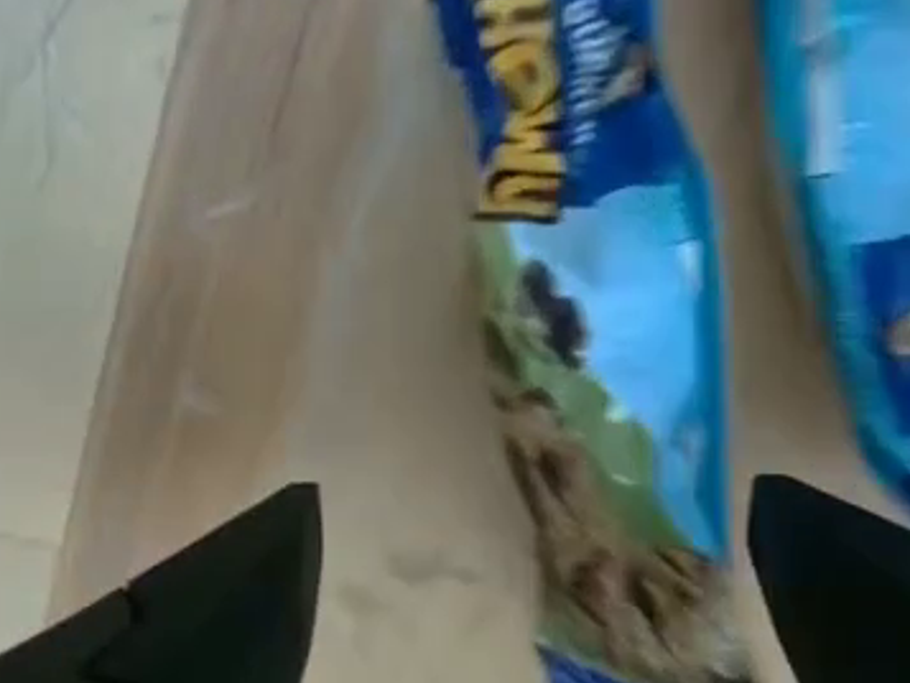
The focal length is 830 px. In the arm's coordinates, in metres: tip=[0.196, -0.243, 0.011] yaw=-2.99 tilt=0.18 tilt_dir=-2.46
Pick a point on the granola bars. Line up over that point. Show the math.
Granola bars: pixel (615, 378)
Spot straight below the gripper: (531, 503)
Error right in the picture ≈ 0.009 m
Error up in the picture ≈ 0.019 m
Picture right, in the arm's axes = (cos(yaw), sin(yaw)) = (cos(-2.99), sin(-2.99)) = (-0.989, -0.151)
Picture up, in the arm's axes = (-sin(yaw), cos(yaw)) = (0.151, -0.989)
Move = error right · picture right + error up · picture up = 0.009 · (-0.989, -0.151) + 0.019 · (0.151, -0.989) = (-0.006, -0.020) m
Goal = tip + move = (0.196, -0.243) + (-0.006, -0.020) = (0.190, -0.263) m
Length of the move = √((-0.006)² + (-0.020)²) = 0.021 m
Lined up already (within 0.02 m)? 0.021 ≥ 0.02, so no
